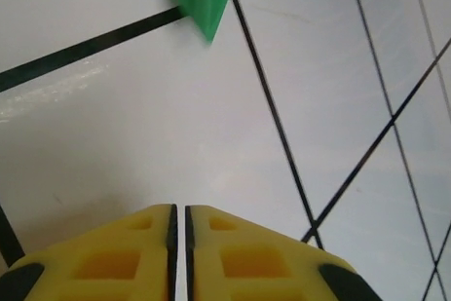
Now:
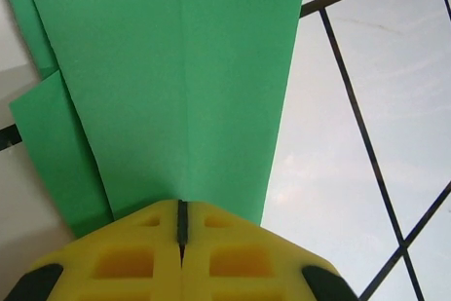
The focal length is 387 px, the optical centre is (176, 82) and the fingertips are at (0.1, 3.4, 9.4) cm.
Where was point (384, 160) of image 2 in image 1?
[296, 144]
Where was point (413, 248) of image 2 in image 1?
[323, 228]
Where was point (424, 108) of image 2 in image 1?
[336, 97]
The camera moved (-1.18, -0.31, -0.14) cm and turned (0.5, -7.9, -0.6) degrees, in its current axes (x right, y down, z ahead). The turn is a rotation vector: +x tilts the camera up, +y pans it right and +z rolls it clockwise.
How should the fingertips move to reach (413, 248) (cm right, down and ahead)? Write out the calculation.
Same point in image 1: (323, 228)
Lens distortion: small, but there's too little parallax to triangulate reliably
Estimated depth ~ 15.2 cm
Right of the camera = (x - centre x) * depth / focal length = (413 - 176) * 15.2 / 387 = 9.3 cm
Down from the camera = (y - centre y) * depth / focal length = (248 - 82) * 15.2 / 387 = 6.5 cm
From the fingertips = (right, down, depth) - fingertips = (9.3, 6.5, 15.2) - (0.1, 3.4, 9.4) = (9.2, 3.1, 5.8) cm
Would closing now pinch that exact spot? no
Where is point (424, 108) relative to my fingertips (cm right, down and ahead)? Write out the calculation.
Same point in image 1: (336, 97)
Lens distortion: small, but there's too little parallax to triangulate reliably
Estimated depth ~ 17.0 cm
Right of the camera = (x - centre x) * depth / focal length = (424 - 176) * 17.0 / 387 = 10.9 cm
Down from the camera = (y - centre y) * depth / focal length = (108 - 82) * 17.0 / 387 = 1.1 cm
From the fingertips = (right, down, depth) - fingertips = (10.9, 1.1, 17.0) - (0.1, 3.4, 9.4) = (10.8, -2.3, 7.6) cm
Would closing now pinch that exact spot? no
